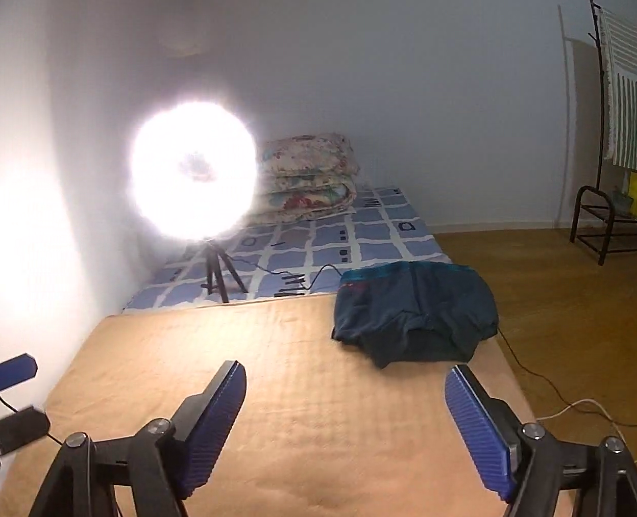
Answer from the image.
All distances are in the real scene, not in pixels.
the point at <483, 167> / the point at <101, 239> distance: 1992 millimetres
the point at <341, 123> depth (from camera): 1664 millimetres
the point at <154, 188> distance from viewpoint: 682 millimetres
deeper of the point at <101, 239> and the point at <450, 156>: the point at <450, 156>
